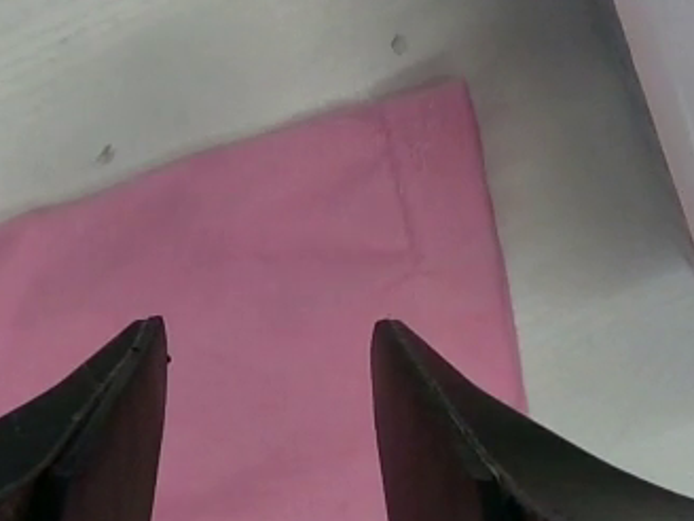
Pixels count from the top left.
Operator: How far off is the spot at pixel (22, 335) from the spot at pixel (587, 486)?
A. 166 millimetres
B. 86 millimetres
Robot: A
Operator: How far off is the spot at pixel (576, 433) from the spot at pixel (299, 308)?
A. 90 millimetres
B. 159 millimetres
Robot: A
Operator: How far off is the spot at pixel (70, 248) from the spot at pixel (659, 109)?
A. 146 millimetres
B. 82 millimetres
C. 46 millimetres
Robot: A
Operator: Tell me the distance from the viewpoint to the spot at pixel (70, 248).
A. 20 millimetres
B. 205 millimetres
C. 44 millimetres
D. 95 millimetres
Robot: B
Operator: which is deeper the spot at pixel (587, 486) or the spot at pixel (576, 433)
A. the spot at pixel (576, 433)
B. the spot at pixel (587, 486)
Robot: A
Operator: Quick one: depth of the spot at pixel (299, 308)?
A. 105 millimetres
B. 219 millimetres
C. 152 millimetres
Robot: B
